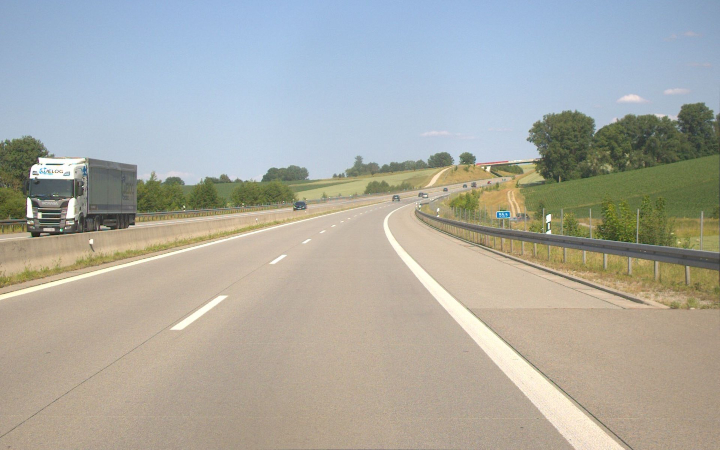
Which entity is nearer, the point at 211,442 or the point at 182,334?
the point at 211,442

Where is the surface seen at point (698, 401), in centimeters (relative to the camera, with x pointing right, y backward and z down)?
(273, -1029, 144)

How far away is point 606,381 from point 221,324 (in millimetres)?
6571

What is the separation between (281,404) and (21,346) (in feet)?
16.8

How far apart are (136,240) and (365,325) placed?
2338cm

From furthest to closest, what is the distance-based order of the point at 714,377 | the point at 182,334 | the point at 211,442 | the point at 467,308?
the point at 467,308, the point at 182,334, the point at 714,377, the point at 211,442

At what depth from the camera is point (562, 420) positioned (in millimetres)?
9326

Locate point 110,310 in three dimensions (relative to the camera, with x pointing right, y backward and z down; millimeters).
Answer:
(-3605, -18759, 1305)

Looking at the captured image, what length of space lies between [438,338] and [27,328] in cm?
514

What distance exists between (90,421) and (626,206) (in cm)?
4769

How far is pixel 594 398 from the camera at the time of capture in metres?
10.5

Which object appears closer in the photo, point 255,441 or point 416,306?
point 255,441

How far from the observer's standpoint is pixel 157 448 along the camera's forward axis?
327 inches

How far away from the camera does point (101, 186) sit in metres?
65.9

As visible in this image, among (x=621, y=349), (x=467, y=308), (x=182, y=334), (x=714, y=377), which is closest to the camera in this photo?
(x=714, y=377)

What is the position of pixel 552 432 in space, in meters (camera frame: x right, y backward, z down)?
(1.34, -8.85, 1.45)

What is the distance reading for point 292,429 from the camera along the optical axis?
29.3ft

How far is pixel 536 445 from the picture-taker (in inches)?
329

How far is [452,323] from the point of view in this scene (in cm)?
1717

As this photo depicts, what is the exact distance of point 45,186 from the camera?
6523 cm

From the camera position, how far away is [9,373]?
38.6ft

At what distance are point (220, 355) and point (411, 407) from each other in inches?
149

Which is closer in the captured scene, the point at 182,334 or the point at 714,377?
the point at 714,377
